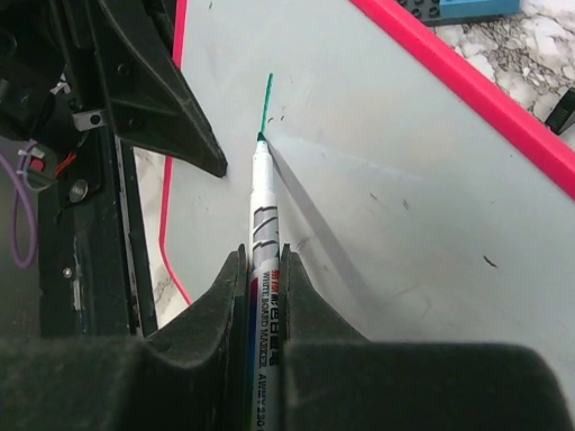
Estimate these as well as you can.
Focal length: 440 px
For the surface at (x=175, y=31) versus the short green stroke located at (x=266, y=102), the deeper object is the surface at (x=175, y=31).
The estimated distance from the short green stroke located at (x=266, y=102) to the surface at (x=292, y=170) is 2.7 centimetres.
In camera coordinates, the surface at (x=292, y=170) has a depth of 16.6 centimetres.
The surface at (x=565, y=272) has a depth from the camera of 10.3 centimetres.
